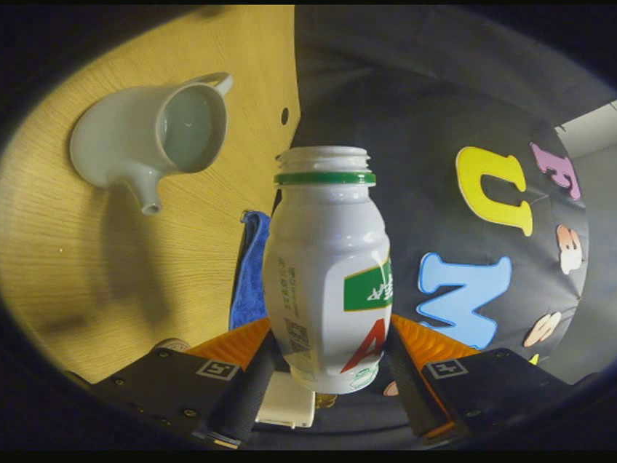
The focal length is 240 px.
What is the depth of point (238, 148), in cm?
25.0
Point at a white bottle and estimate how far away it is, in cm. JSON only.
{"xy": [327, 285], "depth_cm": 8.5}
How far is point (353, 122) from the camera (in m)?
0.590
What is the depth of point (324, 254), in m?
0.082
